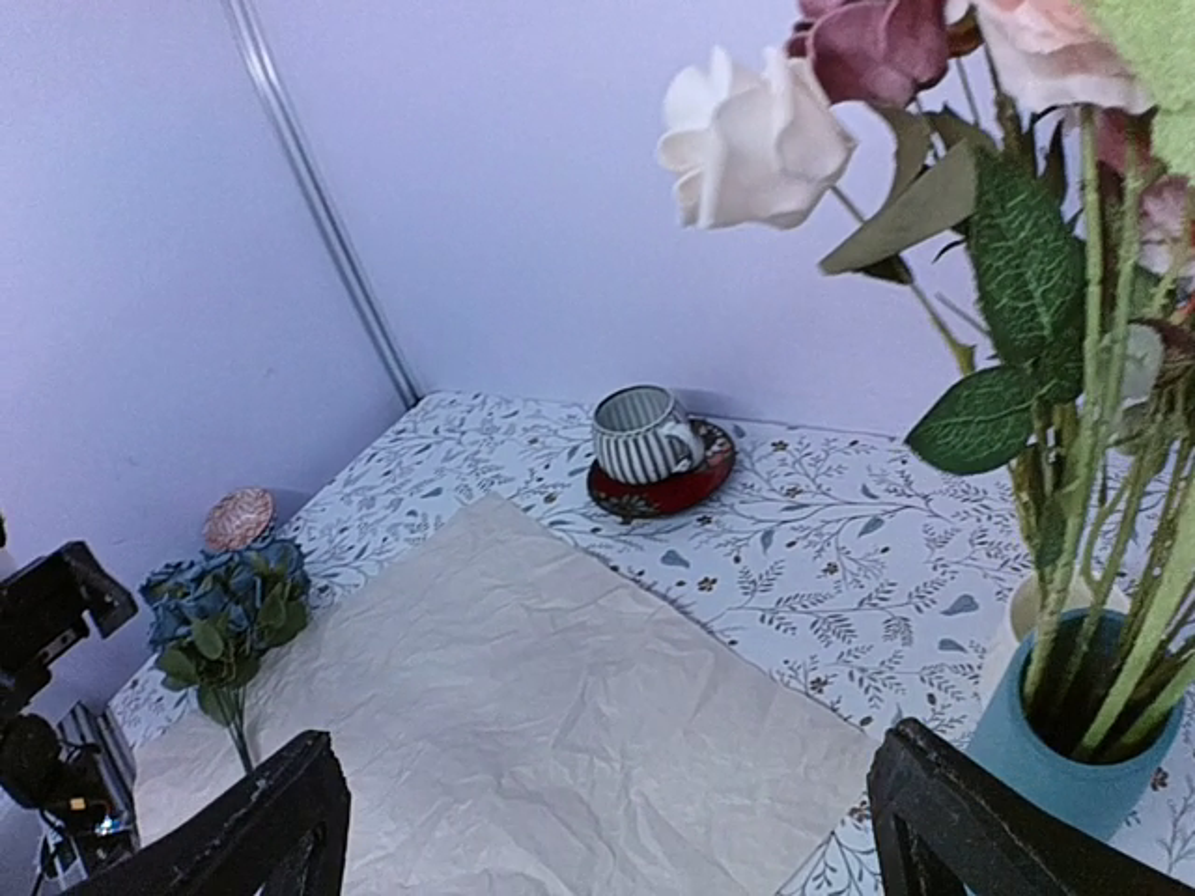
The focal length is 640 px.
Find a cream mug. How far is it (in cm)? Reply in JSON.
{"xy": [645, 439], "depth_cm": 60.9}
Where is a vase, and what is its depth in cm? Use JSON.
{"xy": [1093, 798], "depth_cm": 14.4}
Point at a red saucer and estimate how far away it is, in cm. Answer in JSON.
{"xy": [661, 499], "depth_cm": 62.5}
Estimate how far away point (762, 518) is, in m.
0.581
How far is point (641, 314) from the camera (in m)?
0.699
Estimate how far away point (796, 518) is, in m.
0.569
